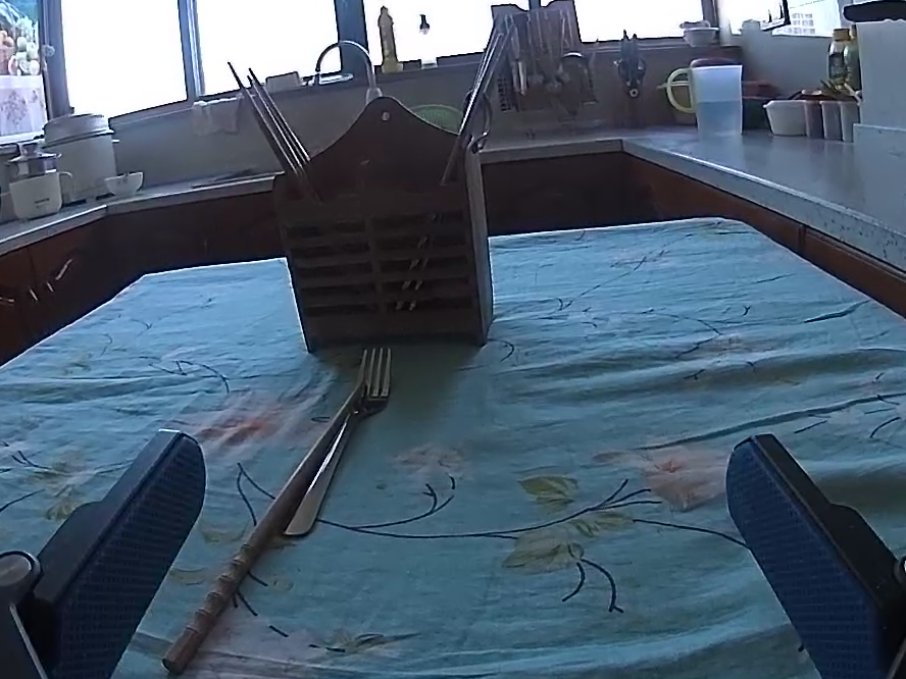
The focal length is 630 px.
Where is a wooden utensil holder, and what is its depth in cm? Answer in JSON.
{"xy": [388, 251], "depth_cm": 44.9}
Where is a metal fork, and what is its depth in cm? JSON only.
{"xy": [376, 362], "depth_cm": 43.3}
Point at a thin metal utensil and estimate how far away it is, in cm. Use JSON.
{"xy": [292, 495], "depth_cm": 27.3}
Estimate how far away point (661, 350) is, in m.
0.391
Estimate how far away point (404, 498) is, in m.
0.272
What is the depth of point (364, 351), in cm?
45.5
